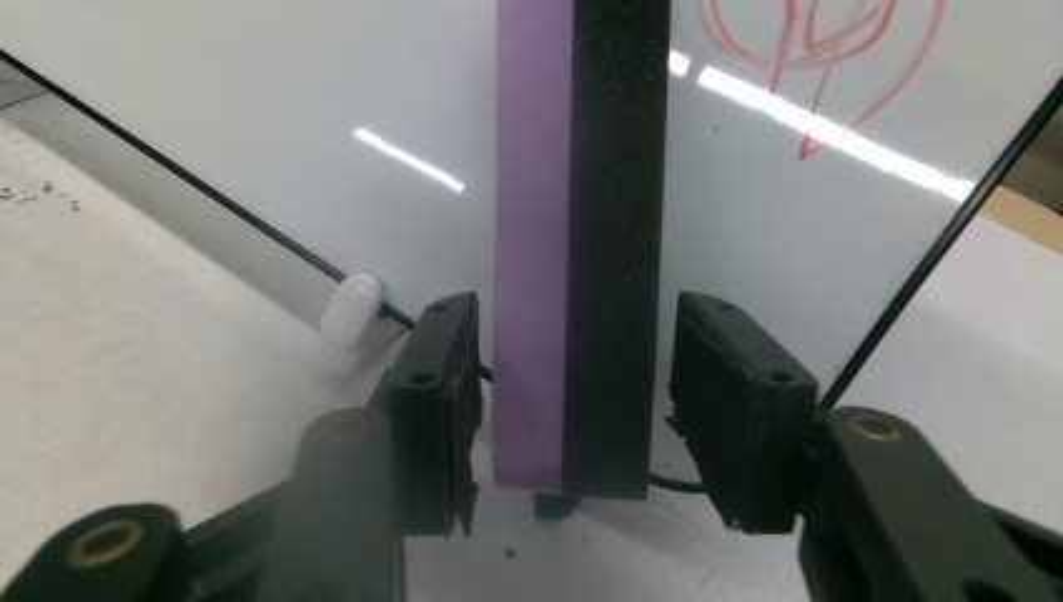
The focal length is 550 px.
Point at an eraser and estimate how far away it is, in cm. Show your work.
Position in the image: (577, 239)
Edge pixels: (494, 256), (657, 259)
Span in pixels = sqrt((657 - 494)^2 + (259 - 256)^2) = 163 px
Real span ≈ 2.4 cm
Depth = focal length * real span / span in pixels = 550 * 2.4 / 163 = 8.1 cm
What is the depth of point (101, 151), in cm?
19.3
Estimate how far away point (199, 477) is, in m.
0.14
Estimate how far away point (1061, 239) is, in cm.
34.8
